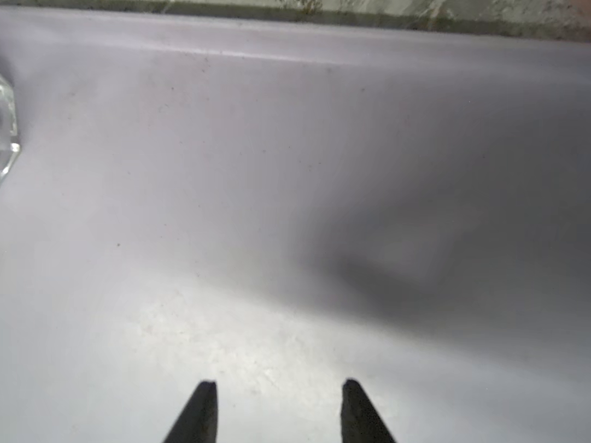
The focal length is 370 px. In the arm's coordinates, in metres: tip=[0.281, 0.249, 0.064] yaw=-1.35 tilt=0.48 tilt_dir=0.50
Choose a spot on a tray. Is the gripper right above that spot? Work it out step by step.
Tray: pixel (517, 230)
Spot straight below the gripper: (303, 332)
Error right in the picture ≈ 0.078 m
Error up in the picture ≈ 0.039 m
Picture right, in the arm's axes = (cos(yaw), sin(yaw)) = (cos(-1.35), sin(-1.35)) = (0.219, -0.976)
Picture up, in the arm's axes = (-sin(yaw), cos(yaw)) = (0.976, 0.219)
Move = error right × picture right + error up × picture up = 0.078 × (0.219, -0.976) + 0.039 × (0.976, 0.219) = (0.055, -0.068) m
New position = tip + move = (0.281, 0.249) + (0.055, -0.068) = (0.336, 0.181) m
Distance to move = √(0.055² + (-0.068)²) = 0.087 m
Lined up (within 0.02 m)? 0.087 ≥ 0.02, so no
